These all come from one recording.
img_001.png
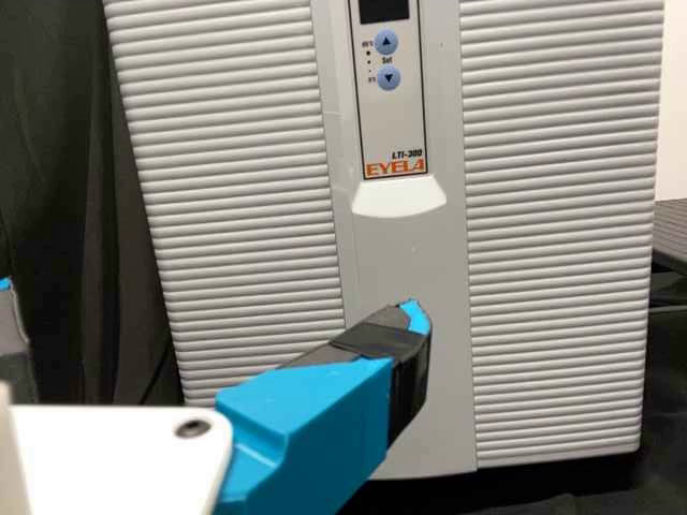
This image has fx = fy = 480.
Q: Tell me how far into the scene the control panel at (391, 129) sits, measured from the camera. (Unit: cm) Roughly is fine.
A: 30 cm.
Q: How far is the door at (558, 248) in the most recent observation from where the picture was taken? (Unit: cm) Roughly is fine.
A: 31 cm.
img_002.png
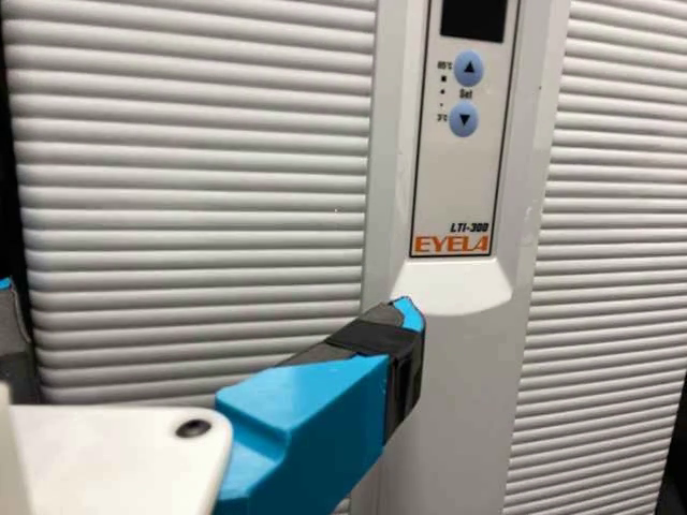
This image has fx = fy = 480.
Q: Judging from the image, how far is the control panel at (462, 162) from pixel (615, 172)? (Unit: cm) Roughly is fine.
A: 8 cm.
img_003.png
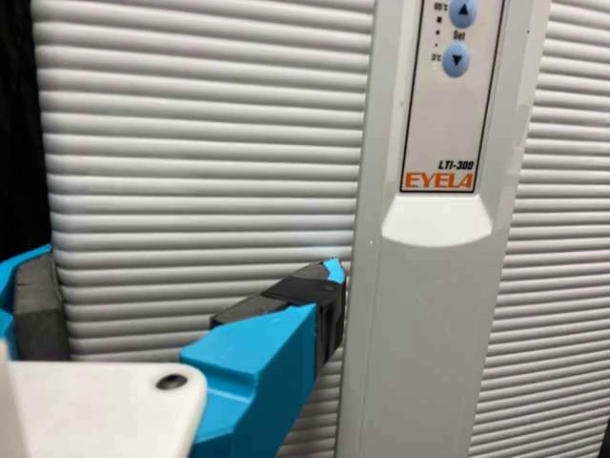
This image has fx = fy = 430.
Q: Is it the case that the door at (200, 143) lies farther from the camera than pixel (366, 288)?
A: No.
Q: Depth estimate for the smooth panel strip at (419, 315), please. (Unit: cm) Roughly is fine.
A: 21 cm.
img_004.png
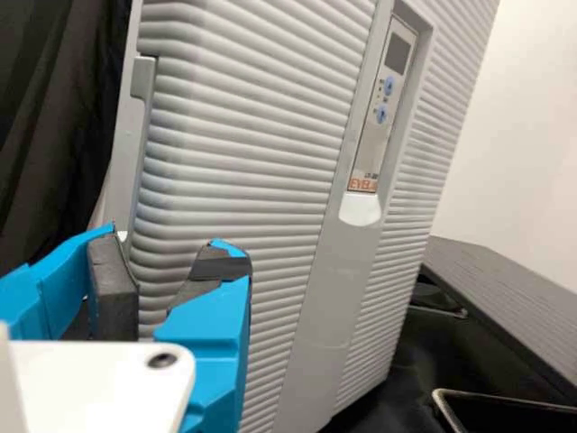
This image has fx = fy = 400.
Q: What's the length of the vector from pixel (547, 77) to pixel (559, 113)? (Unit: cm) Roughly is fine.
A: 7 cm.
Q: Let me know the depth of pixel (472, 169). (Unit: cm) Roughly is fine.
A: 87 cm.
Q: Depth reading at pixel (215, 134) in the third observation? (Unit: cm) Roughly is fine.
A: 17 cm.
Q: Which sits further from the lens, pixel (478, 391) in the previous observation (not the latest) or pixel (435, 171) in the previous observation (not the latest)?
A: Pixel (478, 391) in the previous observation (not the latest).
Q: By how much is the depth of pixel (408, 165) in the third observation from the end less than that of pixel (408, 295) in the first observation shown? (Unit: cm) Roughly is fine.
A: 12 cm.
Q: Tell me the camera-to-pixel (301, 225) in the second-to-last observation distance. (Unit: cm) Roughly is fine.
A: 18 cm.
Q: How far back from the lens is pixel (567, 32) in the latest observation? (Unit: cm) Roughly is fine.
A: 78 cm.
